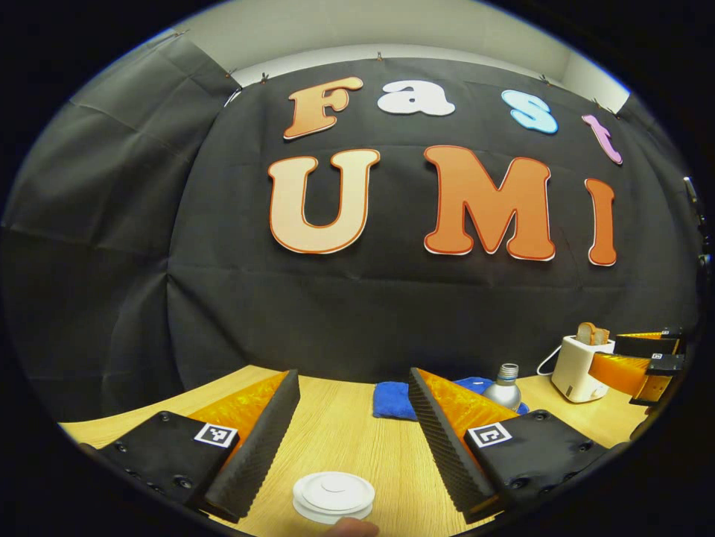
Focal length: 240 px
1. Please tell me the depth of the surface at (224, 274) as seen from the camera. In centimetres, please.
roughly 62.9 cm
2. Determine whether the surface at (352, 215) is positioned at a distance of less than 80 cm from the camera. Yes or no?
yes
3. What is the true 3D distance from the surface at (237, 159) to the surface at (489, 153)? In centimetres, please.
roughly 75.5 cm
